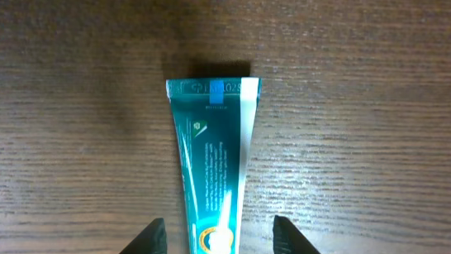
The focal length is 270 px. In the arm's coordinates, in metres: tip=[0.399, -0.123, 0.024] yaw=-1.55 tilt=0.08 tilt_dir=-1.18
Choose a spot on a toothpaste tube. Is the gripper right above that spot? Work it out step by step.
Toothpaste tube: at (214, 103)
Going straight down, the gripper lands at: (209, 199)
Error right in the image ≈ 0.002 m
Error up in the image ≈ 0.042 m
Image right, in the arm's axes = (cos(yaw), sin(yaw)) = (cos(-1.55), sin(-1.55)) = (0.021, -1.000)
Image up, in the arm's axes = (-sin(yaw), cos(yaw)) = (1.000, 0.021)
Move = error right × image right + error up × image up = 0.002 × (0.021, -1.000) + 0.042 × (1.000, 0.021) = (0.042, -0.001) m
Target = tip + move = (0.399, -0.123) + (0.042, -0.001) = (0.441, -0.124) m
Distance to move = √(0.042² + (-0.001)²) = 0.042 m
Lined up (within 0.02 m)? 0.042 ≥ 0.02, so no
